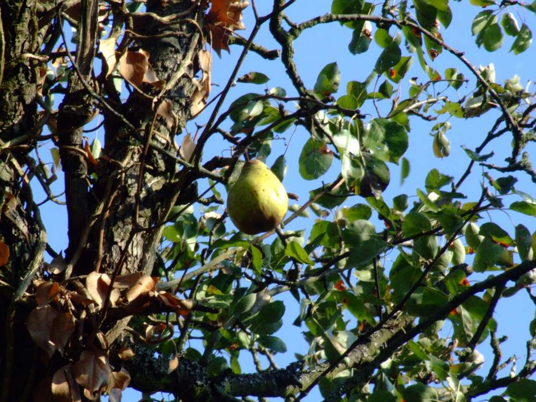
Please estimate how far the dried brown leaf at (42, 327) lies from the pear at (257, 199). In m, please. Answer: about 0.272 m
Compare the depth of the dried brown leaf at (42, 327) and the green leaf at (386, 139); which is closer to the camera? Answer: the dried brown leaf
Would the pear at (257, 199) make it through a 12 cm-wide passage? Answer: yes
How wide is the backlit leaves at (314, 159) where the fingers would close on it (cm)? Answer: about 3.8 cm
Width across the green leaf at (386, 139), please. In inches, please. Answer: about 1.7 in
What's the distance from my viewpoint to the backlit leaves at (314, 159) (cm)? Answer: about 88.3 cm
